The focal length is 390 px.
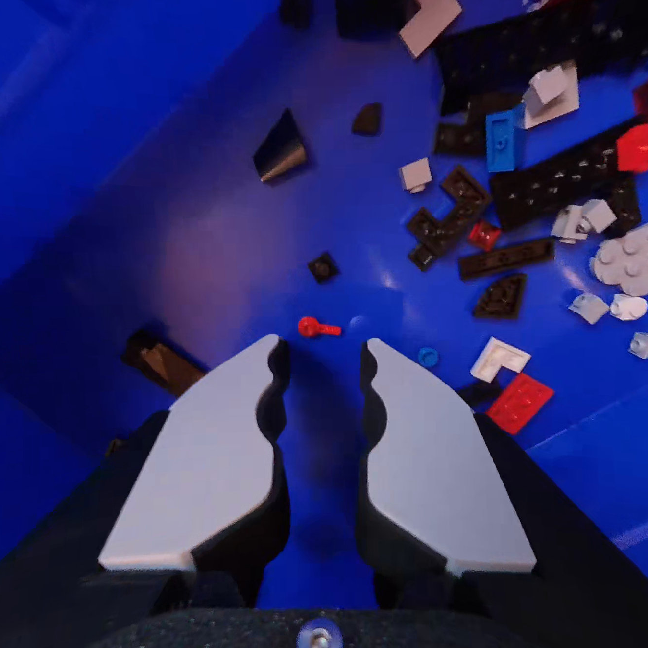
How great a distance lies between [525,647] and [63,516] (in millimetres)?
73

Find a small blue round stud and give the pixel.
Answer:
(428, 356)

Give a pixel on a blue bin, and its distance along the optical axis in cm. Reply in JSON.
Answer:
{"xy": [10, 115], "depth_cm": 8.8}

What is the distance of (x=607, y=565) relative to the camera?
5.7cm

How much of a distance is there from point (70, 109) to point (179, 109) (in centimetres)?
3.8

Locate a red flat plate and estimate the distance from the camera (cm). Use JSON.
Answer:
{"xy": [521, 400], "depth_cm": 15.5}

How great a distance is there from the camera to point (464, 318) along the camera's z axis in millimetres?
150

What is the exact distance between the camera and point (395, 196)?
13.8 centimetres

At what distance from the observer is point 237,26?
0.388ft

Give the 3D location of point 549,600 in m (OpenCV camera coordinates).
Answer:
(0.033, 0.041, 0.052)

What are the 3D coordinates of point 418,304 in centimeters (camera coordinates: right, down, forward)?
(3.5, -0.5, 14.9)

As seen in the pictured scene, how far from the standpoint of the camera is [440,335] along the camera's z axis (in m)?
0.152

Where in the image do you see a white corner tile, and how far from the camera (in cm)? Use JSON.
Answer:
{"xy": [499, 359], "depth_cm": 14.9}

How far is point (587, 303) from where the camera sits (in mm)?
140

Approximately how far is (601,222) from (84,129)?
15.3 centimetres

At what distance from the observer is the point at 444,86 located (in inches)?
4.78

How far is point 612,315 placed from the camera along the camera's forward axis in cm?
14.9

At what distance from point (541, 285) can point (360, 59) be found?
0.096 metres
